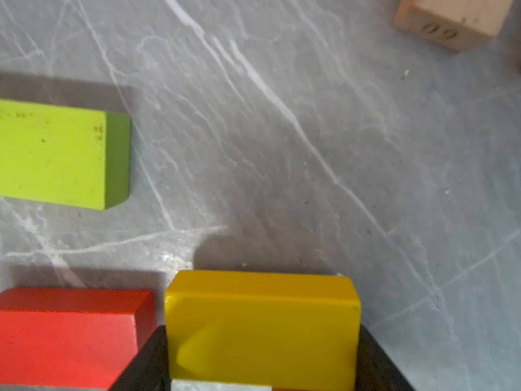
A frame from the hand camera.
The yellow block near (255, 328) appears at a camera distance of 86 mm.
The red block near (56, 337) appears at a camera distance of 99 mm.
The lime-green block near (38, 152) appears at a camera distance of 89 mm.
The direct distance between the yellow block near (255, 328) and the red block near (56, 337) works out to 74 mm.
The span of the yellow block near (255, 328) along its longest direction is 60 mm.
